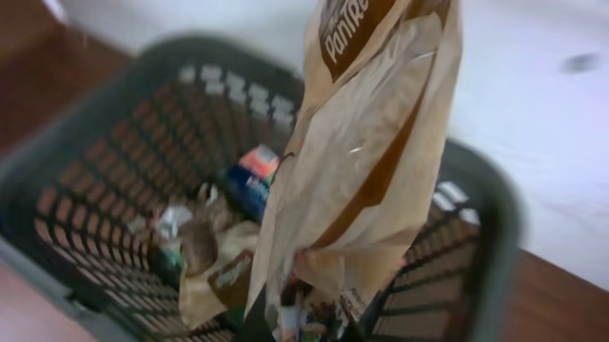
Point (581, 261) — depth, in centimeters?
47.8 cm.

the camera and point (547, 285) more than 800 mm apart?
No.

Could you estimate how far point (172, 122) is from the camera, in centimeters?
42.2 cm.

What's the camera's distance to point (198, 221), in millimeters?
431 mm.

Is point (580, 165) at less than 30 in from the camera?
Yes.

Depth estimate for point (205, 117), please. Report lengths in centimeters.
45.8 cm.

